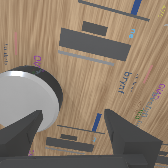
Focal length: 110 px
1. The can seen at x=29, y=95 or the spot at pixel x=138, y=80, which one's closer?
The can seen at x=29, y=95, it seems.
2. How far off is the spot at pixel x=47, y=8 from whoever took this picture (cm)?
Approximately 11.8 centimeters.
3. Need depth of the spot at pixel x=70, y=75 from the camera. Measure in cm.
I'd say 14.6 centimeters.
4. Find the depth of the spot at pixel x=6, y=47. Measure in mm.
Depth: 133 millimeters.
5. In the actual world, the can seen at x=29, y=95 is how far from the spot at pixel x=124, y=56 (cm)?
It's about 12.2 centimeters.
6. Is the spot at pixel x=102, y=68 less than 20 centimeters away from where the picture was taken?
Yes.
